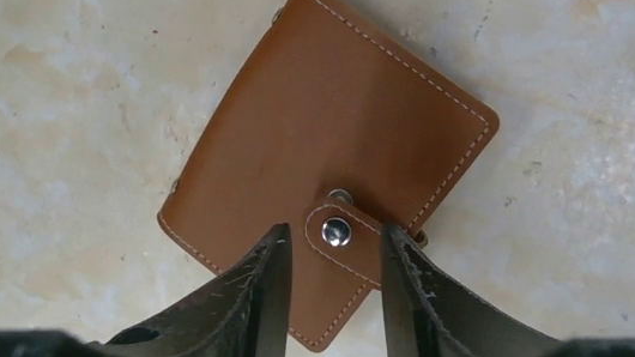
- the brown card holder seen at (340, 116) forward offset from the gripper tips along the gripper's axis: 3.6 cm
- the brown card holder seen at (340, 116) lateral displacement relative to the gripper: 0.1 cm to the right
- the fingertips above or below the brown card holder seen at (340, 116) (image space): below
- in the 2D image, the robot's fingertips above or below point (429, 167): below
